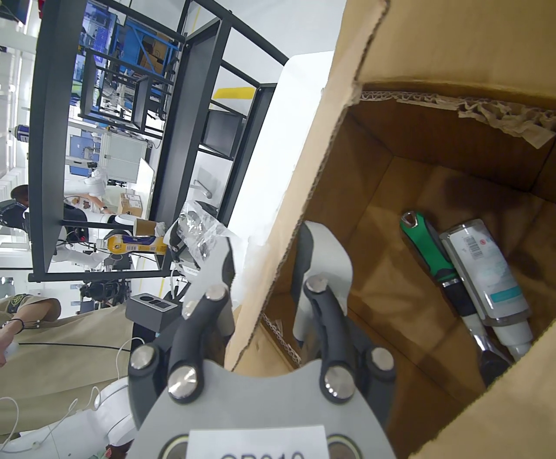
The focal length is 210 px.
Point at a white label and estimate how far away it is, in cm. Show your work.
Position in the image: (292, 442)
Opposite edges: (188, 442), (326, 442)
Span in the image = 326 - 188 = 138 px
Physical span: about 3.5 cm
Distance = focal length * physical span / span in the image = 210 * 3.5 / 138 = 5.3 cm
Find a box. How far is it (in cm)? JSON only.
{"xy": [130, 203], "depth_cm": 157.9}
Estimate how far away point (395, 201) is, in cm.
26.8
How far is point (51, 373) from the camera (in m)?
0.553
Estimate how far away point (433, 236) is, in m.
0.217
